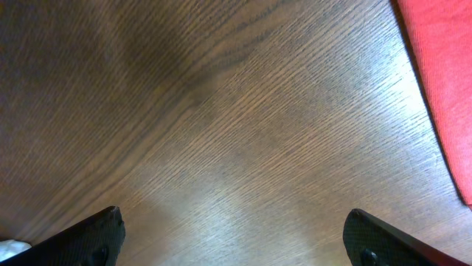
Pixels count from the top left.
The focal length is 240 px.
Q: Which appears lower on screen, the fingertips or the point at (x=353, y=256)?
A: the point at (x=353, y=256)
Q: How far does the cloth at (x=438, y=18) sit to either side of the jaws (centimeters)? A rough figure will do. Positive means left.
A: -11
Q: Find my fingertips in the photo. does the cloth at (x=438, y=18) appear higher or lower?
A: higher
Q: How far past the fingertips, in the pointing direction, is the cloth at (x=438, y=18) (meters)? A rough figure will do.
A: 0.07
